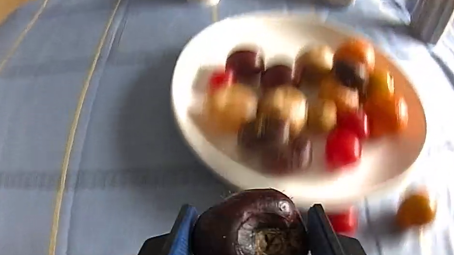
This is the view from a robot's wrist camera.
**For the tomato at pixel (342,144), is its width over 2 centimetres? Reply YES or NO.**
YES

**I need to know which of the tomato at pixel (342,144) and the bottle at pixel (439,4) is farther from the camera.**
the bottle

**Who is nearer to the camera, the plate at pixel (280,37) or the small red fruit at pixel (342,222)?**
the small red fruit

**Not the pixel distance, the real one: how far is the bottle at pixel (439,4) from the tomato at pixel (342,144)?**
approximately 35.4 centimetres

